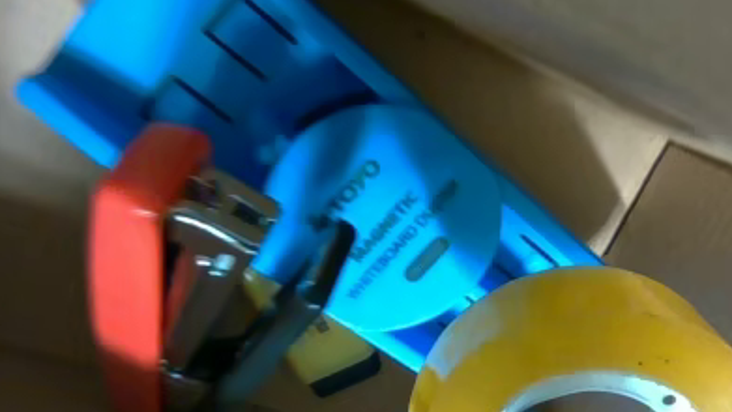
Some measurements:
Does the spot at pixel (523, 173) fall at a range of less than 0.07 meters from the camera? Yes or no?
No.

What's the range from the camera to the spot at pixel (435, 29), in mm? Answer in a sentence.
The z-distance from the camera to the spot at pixel (435, 29) is 159 millimeters.

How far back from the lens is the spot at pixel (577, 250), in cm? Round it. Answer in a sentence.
The spot at pixel (577, 250) sits 14 centimeters from the camera.

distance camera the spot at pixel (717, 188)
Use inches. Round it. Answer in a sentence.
From the viewpoint of this photo, the spot at pixel (717, 188) is 6 inches away.

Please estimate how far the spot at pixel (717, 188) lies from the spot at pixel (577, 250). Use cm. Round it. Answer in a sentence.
A string stretched from the spot at pixel (717, 188) to the spot at pixel (577, 250) would measure 4 centimeters.

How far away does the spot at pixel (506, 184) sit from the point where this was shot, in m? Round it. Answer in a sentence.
The range from the camera to the spot at pixel (506, 184) is 0.14 meters.

